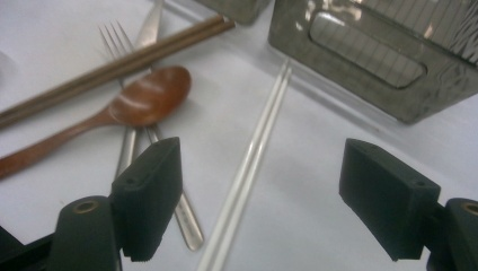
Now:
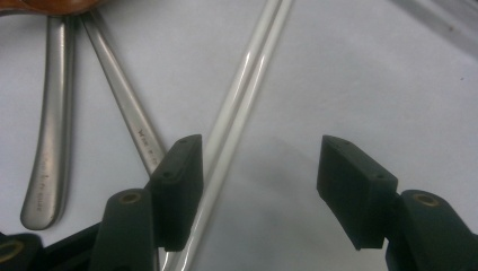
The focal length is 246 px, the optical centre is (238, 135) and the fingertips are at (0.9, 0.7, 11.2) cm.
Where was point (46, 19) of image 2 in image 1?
[125, 128]
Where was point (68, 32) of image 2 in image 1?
[137, 135]
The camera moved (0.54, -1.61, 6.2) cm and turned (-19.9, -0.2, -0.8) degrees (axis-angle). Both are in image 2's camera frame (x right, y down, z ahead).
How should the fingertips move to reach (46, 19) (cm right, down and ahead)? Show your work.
Match in image 1: (125, 128)
Lens distortion: small
With the camera's turn undone = (125, 128) rotated by (19.9, 0.2, 0.8) degrees = (118, 36)
Disparity in x = 118 - 46 = 72 px
Pixels from centre = 118 - 238 = -120 px
Depth = (focal length * move right - pixels from centre * move ahead) / disparity = (246 * 0.54 - (-120) * 6.2) / 72 = (132.84 - (-744)) / 72 = 876.84 / 72 = 12.2 cm
Right of the camera = (x - centre x) * depth / focal length = (46 - 238) * 12.2 / 246 = -9.5 cm
Down from the camera = (y - centre y) * depth / focal length = (19 - 135) * 12.2 / 246 = -5.8 cm
From the fingertips = (right, down, depth) - fingertips = (-9.5, -5.8, 12.2) - (0.9, 0.7, 11.2) = (-10.4, -6.5, 1.0) cm
If I closed now, would that point be between the fingertips? no
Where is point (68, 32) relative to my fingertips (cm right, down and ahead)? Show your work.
Match in image 1: (137, 135)
Lens distortion: small
With the camera's turn undone = (137, 135) rotated by (19.9, 0.2, 0.8) degrees = (132, 44)
Disparity in x = 132 - 68 = 64 px
Pixels from centre = 132 - 238 = -106 px
Depth = (focal length * move right - pixels from centre * move ahead) / disparity = (246 * 0.54 - (-106) * 6.2) / 64 = (132.84 - (-657.2)) / 64 = 790.04 / 64 = 12.3 cm
Right of the camera = (x - centre x) * depth / focal length = (68 - 238) * 12.3 / 246 = -8.5 cm
Down from the camera = (y - centre y) * depth / focal length = (32 - 135) * 12.3 / 246 = -5.2 cm
From the fingertips = (right, down, depth) - fingertips = (-8.5, -5.2, 12.3) - (0.9, 0.7, 11.2) = (-9.4, -5.9, 1.1) cm
If I closed now, would that point be between the fingertips? no
